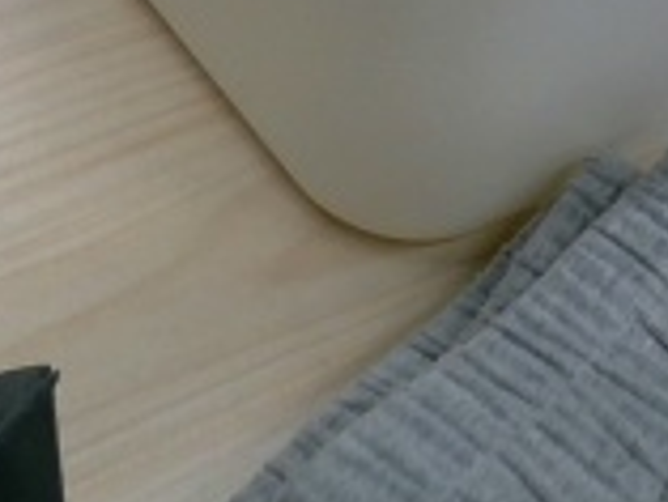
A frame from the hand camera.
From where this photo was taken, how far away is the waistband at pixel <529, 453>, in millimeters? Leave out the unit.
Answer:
147
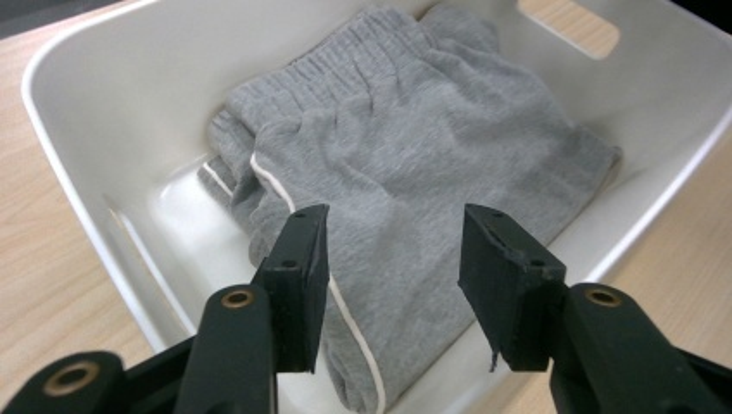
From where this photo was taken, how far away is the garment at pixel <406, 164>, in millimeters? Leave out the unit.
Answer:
204
